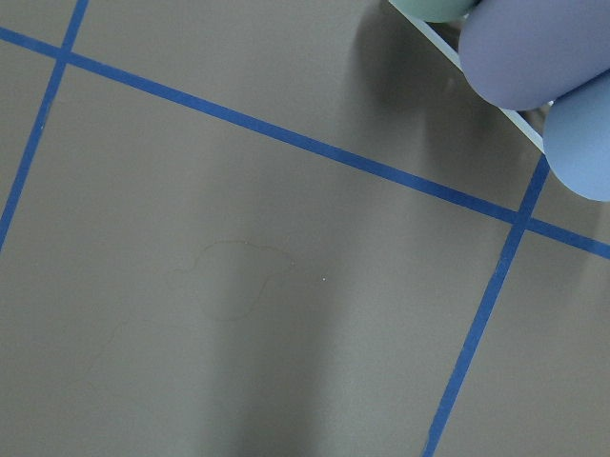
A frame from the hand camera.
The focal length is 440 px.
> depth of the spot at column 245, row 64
That's 358 mm.
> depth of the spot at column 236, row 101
That's 359 mm.
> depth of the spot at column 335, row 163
That's 351 mm.
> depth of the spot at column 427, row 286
That's 345 mm.
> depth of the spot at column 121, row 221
That's 372 mm.
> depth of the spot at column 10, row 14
That's 380 mm.
